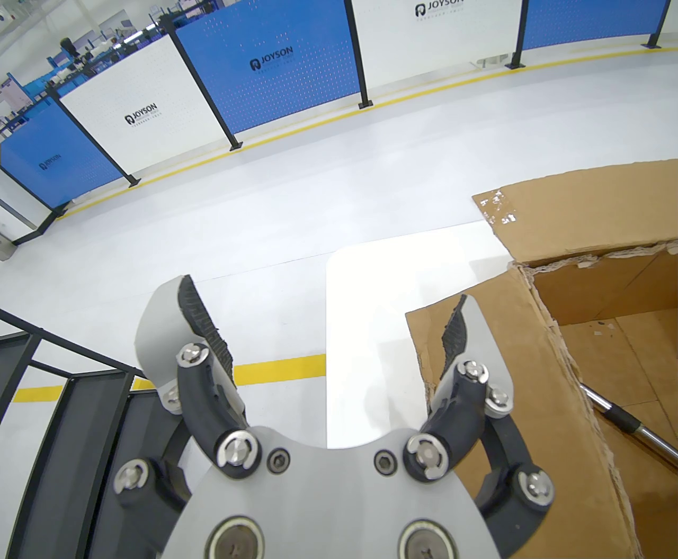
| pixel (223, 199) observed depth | 212.5 cm |
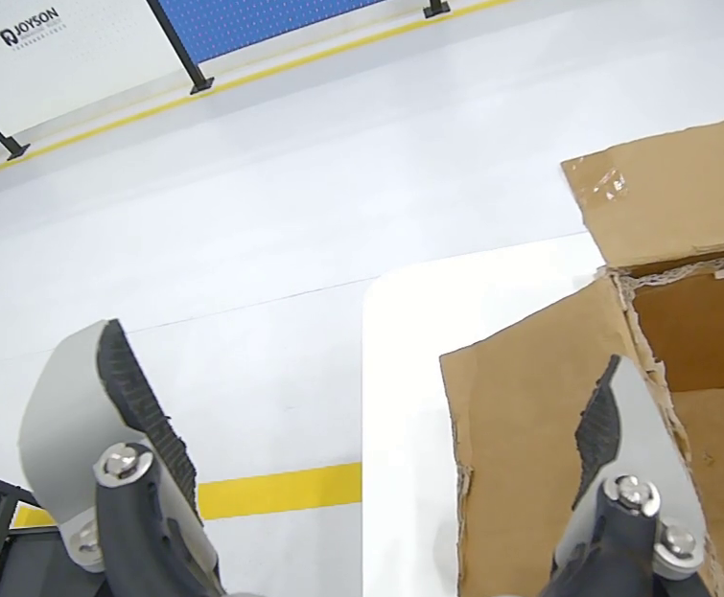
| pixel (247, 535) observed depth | 107.8 cm |
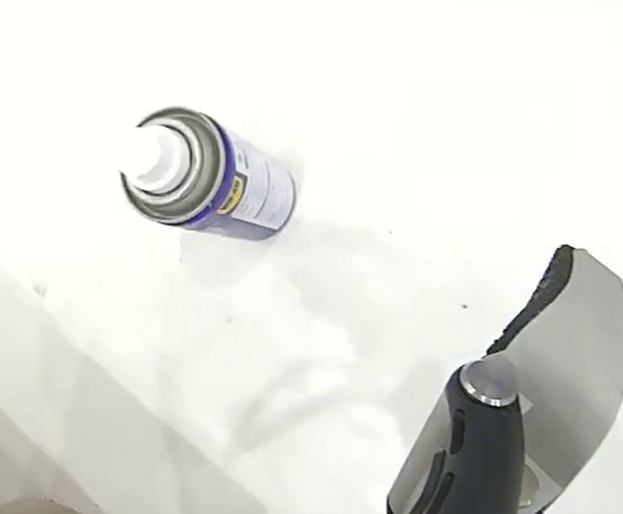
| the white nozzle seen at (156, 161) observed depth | 18.0 cm |
